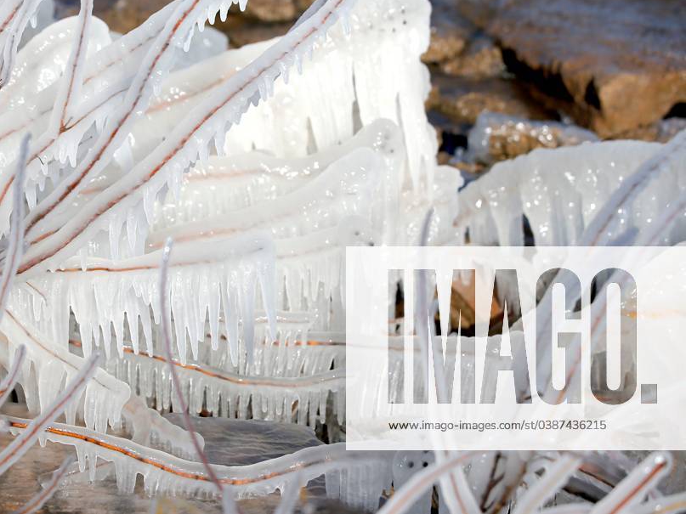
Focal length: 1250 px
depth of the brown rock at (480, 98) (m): 2.2
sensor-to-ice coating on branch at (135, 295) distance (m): 1.2
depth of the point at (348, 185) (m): 1.3
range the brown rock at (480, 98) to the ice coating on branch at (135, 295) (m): 1.1
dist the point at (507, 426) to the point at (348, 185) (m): 0.4
